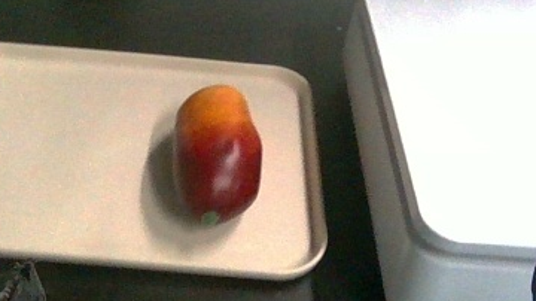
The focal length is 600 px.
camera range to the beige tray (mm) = 432
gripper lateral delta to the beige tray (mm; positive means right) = -169
